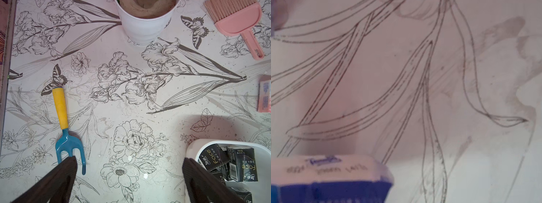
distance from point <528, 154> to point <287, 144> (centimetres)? 12.8cm
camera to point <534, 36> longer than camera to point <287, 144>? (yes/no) yes
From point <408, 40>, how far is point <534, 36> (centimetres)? 6.4cm
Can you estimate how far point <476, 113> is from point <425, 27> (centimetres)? 5.0cm
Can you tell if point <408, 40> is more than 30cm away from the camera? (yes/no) no
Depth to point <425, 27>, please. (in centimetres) 12.1cm
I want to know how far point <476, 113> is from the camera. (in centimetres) 14.4cm
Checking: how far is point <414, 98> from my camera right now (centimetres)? 12.8cm
